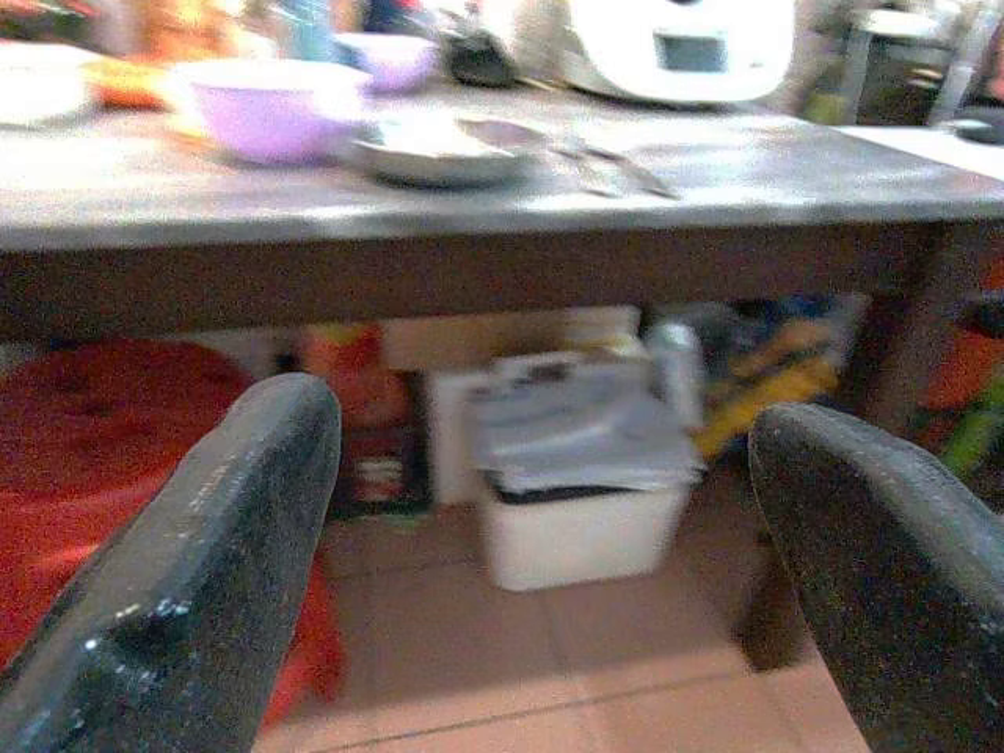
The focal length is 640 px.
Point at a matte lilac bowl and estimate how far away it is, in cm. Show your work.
Location: (298, 129)
Endpoints: (200, 111), (364, 111)
Size in pixels = 364 - 200 = 164 px
Real size ~ 12.8 cm
Depth = focal length * real size / size in pixels = 640 * 12.8 / 164 = 50.0 cm
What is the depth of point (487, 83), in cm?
93.5
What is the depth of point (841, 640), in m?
0.078
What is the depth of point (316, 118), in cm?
49.2
